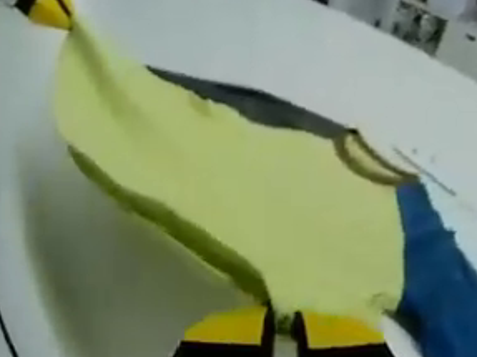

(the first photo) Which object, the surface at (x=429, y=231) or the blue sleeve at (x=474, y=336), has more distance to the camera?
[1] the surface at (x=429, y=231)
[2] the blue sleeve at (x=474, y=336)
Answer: 1
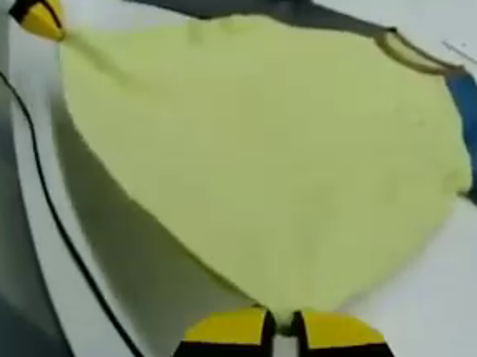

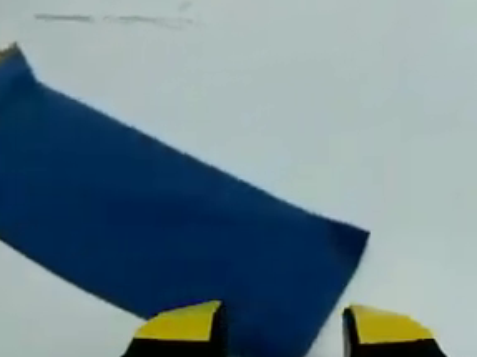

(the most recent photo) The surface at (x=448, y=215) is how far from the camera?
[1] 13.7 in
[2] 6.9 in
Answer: 2
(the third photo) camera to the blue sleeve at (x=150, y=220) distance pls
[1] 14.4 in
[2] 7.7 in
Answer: 2
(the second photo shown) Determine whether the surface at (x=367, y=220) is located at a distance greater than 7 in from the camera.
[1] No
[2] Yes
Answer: 2
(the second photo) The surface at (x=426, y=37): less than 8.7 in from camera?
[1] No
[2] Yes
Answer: 1
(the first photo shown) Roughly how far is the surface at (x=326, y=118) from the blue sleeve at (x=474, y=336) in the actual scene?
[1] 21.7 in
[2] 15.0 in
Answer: 2
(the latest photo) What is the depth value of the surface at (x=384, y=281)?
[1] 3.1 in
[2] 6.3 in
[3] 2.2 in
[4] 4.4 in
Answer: 2
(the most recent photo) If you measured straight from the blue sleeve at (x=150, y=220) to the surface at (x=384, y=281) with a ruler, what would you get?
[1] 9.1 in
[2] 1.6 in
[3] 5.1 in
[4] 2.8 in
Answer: 3
